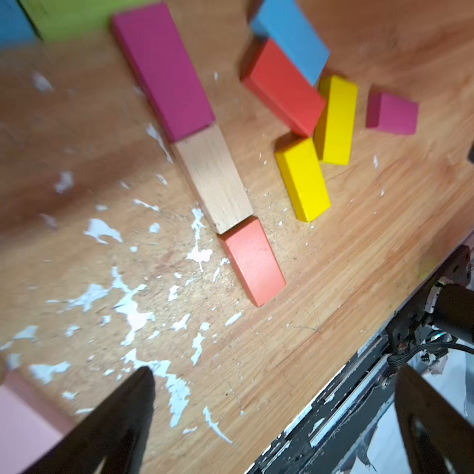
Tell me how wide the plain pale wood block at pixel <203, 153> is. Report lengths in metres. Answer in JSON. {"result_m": 0.031}
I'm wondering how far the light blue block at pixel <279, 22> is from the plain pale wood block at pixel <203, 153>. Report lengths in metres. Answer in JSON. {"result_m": 0.099}
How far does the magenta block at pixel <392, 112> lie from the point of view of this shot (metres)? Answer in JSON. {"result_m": 0.250}
